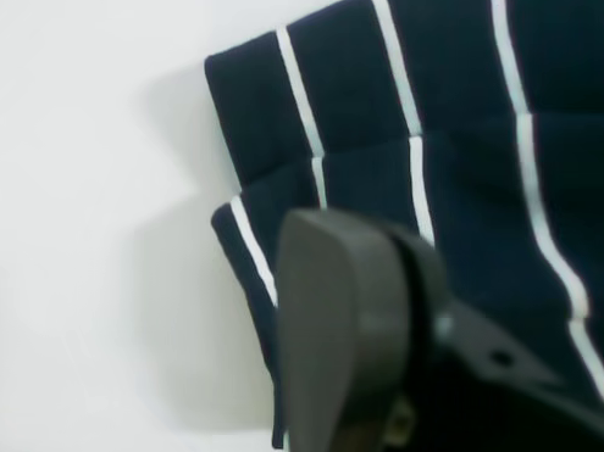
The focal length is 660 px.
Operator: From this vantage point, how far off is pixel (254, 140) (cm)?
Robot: 21.0 centimeters
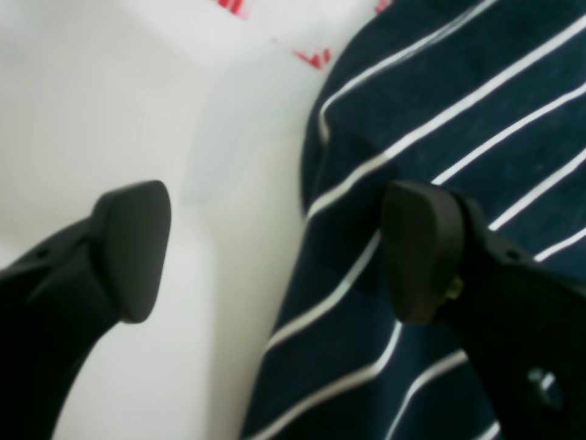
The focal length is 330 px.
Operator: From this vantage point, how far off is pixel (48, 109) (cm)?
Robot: 12.2 centimeters
